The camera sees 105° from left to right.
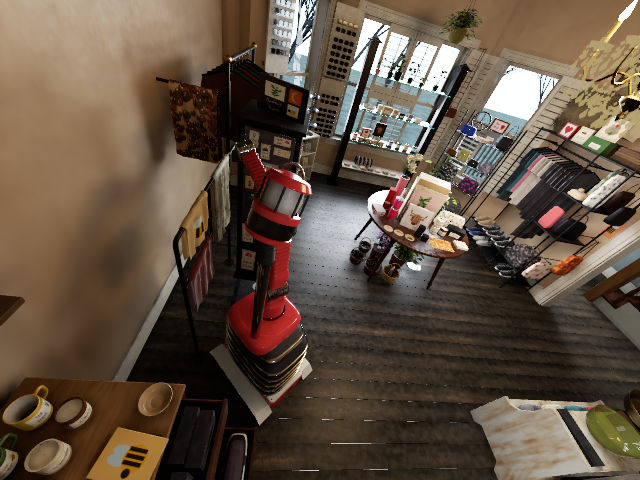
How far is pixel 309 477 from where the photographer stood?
5.053 feet

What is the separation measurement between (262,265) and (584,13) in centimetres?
463.0

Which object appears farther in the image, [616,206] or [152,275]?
[616,206]

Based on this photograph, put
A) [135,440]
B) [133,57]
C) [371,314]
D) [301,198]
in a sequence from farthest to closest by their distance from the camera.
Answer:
1. [371,314]
2. [133,57]
3. [135,440]
4. [301,198]

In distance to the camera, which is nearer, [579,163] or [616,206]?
[616,206]

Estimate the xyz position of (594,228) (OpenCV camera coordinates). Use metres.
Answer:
(3.212, -0.135, 2.880)

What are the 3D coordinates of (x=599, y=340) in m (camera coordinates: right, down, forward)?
(3.497, 1.258, 3.079)

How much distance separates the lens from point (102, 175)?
1.19 metres

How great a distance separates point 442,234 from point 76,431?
108.26 inches

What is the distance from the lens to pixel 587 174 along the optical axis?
2.74 m

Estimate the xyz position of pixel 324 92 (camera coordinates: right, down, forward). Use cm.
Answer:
(6.6, -217.6, 363.1)

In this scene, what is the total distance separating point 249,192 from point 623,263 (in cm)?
614.4

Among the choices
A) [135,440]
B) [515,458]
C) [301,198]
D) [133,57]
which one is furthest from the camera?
[515,458]

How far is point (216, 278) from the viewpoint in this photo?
2.44 meters

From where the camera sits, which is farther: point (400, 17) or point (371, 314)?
point (400, 17)

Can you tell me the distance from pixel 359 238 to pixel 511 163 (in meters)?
2.56

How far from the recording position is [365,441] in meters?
1.75

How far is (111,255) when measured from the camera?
4.410 ft

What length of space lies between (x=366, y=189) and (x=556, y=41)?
9.790ft

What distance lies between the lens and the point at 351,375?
6.745 ft

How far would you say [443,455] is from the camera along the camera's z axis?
1.79m

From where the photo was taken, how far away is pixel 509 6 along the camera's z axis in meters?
3.18

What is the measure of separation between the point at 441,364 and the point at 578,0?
14.272 feet
